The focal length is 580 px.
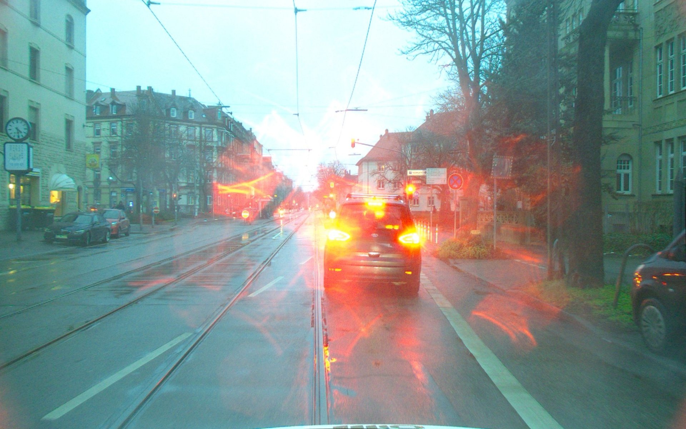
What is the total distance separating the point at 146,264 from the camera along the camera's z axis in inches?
629

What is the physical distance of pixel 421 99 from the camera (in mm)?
39907

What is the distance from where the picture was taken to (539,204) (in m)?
21.7

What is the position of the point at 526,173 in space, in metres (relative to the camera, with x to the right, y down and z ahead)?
(6.88, -1.37, 22.26)

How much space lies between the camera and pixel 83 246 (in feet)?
85.3

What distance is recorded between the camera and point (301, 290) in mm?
10634

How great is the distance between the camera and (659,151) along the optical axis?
83.8 feet

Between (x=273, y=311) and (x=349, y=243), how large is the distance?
2182 millimetres

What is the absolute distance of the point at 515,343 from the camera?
7067mm

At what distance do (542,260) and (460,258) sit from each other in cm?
265

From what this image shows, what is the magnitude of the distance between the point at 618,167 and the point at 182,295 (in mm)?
22628

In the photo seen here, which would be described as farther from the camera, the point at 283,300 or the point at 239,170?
the point at 239,170

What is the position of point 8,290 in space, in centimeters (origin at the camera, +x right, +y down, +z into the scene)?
(-658, 147, 1117)

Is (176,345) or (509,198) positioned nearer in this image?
(176,345)

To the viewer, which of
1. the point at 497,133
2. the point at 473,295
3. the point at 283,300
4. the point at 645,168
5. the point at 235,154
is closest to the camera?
the point at 283,300

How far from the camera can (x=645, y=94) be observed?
26.3 metres

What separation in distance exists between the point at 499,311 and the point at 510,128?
16.4m

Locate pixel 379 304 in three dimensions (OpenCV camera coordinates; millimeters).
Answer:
(524, 1509, 9828)

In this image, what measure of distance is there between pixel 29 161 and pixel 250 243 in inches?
1107

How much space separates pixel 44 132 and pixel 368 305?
33165 mm

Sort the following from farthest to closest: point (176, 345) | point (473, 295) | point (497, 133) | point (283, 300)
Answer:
point (497, 133), point (473, 295), point (283, 300), point (176, 345)

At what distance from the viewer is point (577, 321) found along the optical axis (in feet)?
28.8

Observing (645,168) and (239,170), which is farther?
(239,170)
